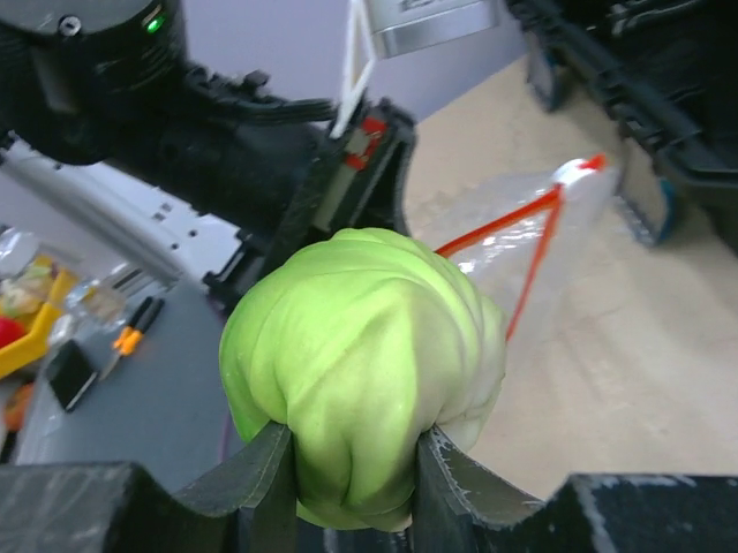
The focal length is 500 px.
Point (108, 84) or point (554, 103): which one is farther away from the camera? point (554, 103)
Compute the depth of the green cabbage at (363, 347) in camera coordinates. about 11.7 centimetres
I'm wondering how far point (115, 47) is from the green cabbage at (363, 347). about 10.0 centimetres
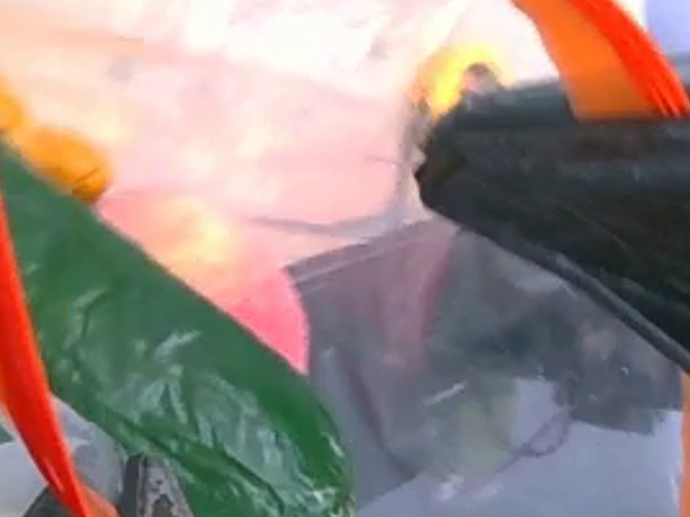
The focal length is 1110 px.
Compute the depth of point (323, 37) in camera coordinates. about 54.6 centimetres
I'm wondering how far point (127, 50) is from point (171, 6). about 3.1 centimetres
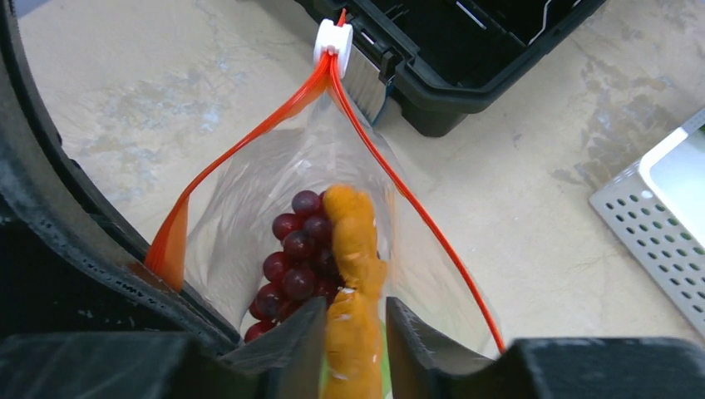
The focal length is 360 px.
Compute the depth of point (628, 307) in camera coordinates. about 35.1 centimetres
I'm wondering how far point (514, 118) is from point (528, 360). about 41.2 centimetres
